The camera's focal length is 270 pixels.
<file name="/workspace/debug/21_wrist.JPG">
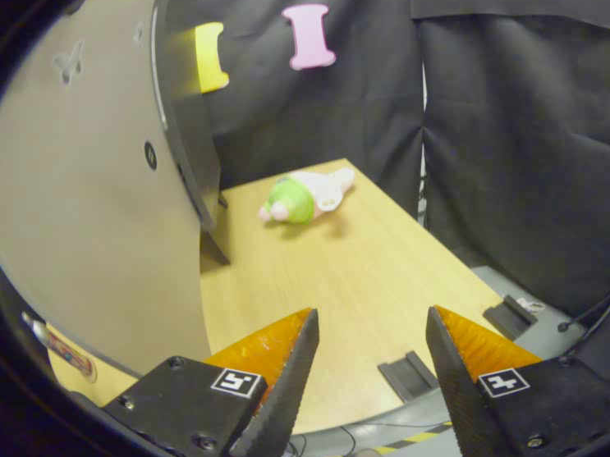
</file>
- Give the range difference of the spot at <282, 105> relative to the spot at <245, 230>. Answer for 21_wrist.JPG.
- About 20.4 centimeters
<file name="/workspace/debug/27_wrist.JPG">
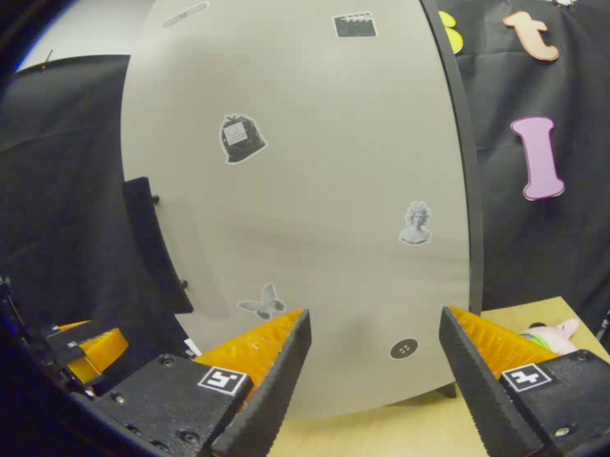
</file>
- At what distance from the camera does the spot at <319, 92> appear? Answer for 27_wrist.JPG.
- About 22.6 centimeters
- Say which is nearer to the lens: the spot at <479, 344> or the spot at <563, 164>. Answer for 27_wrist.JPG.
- The spot at <479, 344>
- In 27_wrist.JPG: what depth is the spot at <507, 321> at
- About 56.6 centimeters
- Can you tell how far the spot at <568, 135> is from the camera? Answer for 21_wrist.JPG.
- About 43.1 centimeters
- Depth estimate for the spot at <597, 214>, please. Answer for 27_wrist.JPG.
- About 47.0 centimeters
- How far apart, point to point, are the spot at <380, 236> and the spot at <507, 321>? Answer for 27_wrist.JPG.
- About 66.2 centimeters
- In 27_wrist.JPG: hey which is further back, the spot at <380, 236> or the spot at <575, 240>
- The spot at <575, 240>
